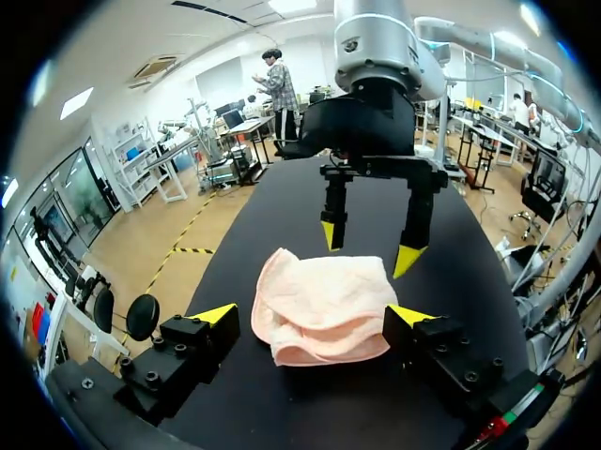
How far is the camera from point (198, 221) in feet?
6.380

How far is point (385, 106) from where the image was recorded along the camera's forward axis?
13.6 cm

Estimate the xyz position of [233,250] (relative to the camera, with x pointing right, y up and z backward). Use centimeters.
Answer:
(-17.6, -4.2, -43.9)

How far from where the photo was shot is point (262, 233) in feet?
1.538

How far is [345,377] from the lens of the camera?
218mm

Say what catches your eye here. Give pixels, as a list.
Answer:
- towel [324,304]

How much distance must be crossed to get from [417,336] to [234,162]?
8.365ft

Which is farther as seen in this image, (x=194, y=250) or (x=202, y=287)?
(x=194, y=250)

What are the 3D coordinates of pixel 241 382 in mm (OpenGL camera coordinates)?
(-100, -224, -221)

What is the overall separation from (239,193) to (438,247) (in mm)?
2220

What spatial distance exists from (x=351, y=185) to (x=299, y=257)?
30.4 cm

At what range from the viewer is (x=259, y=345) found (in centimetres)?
26.9

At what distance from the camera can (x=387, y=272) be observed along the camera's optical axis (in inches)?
13.35

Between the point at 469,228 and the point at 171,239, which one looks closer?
the point at 469,228

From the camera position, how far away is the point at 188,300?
1.208m

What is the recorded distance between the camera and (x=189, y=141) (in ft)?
8.133

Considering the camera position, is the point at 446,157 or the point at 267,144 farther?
the point at 267,144

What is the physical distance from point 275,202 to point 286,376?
45.2 centimetres
